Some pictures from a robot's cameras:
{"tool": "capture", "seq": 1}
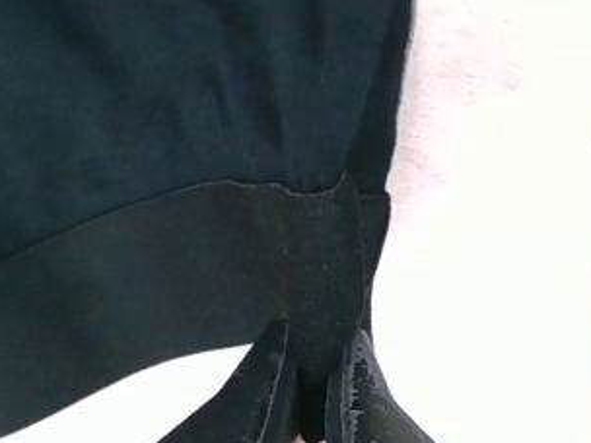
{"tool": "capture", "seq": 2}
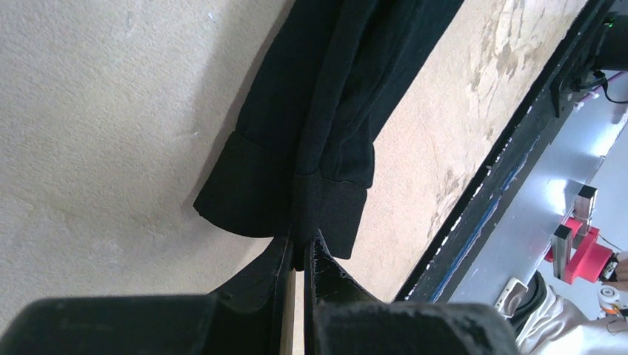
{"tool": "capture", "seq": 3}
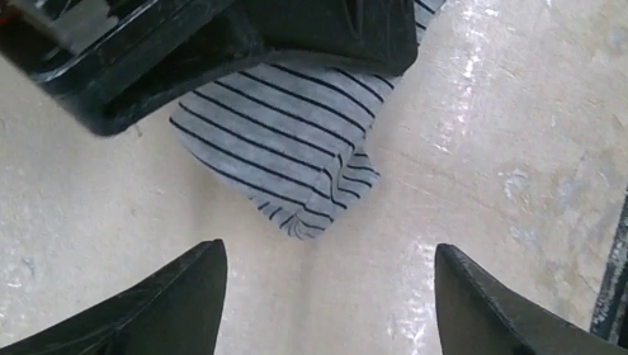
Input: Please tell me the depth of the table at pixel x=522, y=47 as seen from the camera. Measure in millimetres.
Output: Approx. 222 millimetres
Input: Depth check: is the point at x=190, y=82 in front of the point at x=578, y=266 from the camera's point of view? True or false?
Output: True
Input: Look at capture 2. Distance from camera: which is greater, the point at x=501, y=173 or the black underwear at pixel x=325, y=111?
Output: The point at x=501, y=173
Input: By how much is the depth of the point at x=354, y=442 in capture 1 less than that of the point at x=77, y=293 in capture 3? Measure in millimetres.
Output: 133 millimetres
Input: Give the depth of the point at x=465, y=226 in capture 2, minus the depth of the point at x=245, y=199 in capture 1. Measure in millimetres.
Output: 171 millimetres
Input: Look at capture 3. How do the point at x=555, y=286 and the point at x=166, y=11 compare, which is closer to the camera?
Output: The point at x=166, y=11
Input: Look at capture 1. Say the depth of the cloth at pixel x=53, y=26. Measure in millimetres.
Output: Approx. 191 millimetres
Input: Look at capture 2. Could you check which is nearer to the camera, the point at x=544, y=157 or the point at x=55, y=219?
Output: The point at x=55, y=219
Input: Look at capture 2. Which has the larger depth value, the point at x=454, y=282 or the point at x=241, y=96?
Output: The point at x=454, y=282
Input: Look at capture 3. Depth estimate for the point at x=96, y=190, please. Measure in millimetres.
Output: Approx. 219 millimetres
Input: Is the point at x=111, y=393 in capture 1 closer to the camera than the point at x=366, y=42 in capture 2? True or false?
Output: False
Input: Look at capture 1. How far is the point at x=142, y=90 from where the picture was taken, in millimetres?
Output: Approx. 195 millimetres
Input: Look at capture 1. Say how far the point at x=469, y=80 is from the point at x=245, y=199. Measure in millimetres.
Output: Approx. 61 millimetres
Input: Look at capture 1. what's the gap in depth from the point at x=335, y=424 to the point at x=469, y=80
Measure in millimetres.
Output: Approx. 101 millimetres
